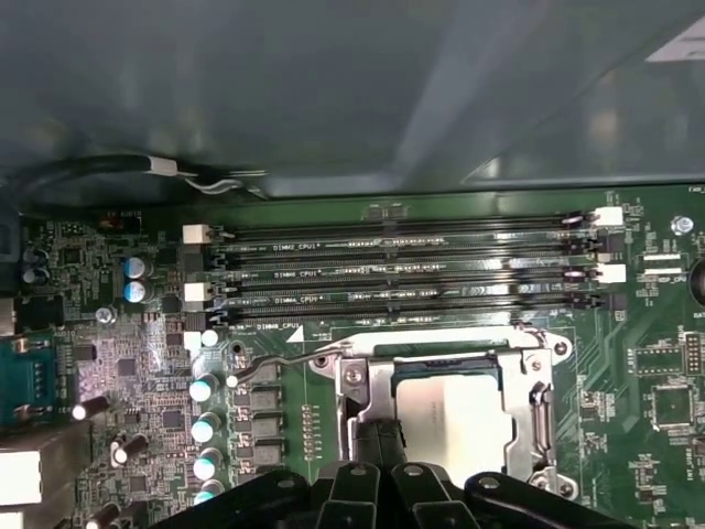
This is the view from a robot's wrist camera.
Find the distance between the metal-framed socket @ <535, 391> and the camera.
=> ~16.7 cm
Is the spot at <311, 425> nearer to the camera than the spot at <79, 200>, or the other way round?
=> the spot at <79, 200>
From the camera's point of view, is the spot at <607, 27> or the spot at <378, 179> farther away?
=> the spot at <378, 179>
